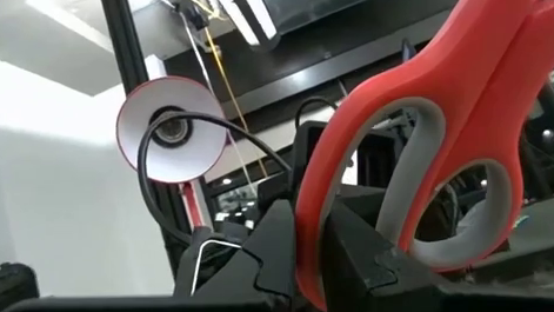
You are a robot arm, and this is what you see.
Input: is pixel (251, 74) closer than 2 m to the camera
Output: No
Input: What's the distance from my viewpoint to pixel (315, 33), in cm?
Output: Roughly 341.9 cm.
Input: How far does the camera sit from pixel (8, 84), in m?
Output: Its depth is about 2.760 m.
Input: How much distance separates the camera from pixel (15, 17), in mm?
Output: Somewhere near 2481 mm.
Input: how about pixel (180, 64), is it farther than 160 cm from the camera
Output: Yes
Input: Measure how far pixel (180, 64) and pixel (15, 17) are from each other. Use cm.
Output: Best guess: 137.6 cm.
